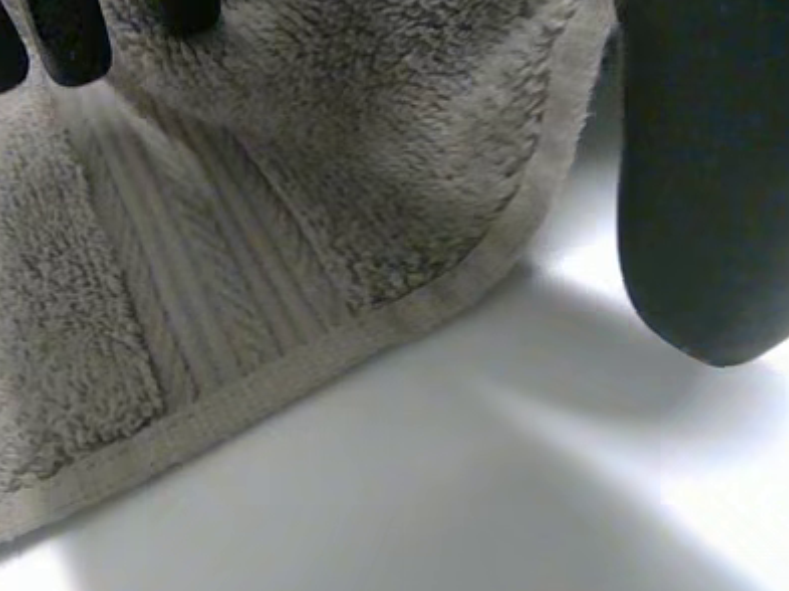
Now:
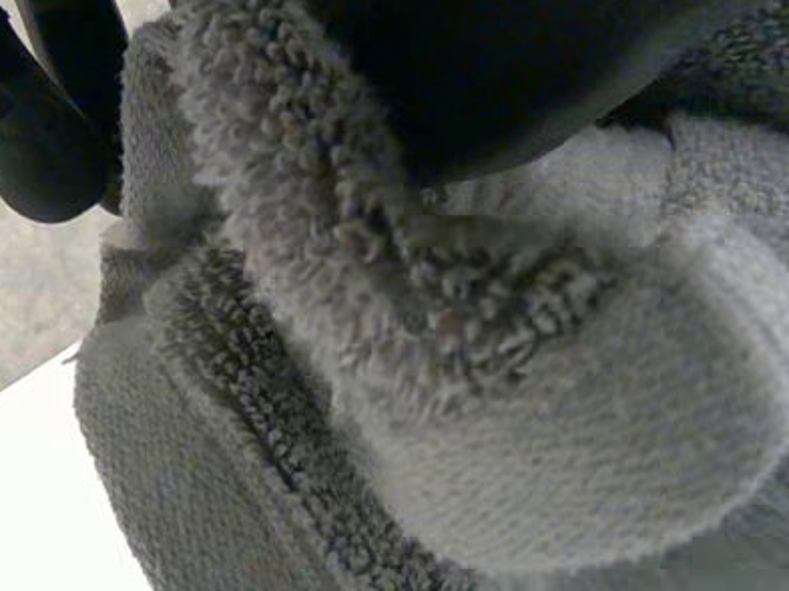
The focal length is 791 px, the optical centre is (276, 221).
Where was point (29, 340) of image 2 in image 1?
out of view
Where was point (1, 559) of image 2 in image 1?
out of view
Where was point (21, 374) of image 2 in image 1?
out of view
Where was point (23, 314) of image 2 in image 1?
out of view
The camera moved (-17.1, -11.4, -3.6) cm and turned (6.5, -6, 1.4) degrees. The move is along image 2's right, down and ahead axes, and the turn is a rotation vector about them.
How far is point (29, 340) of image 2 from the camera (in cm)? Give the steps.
Match in image 1: out of view, so can't triangulate
Depth by eye: about 65.6 cm
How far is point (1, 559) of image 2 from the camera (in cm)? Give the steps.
Match in image 1: out of view, so can't triangulate
Depth by eye: about 48.3 cm
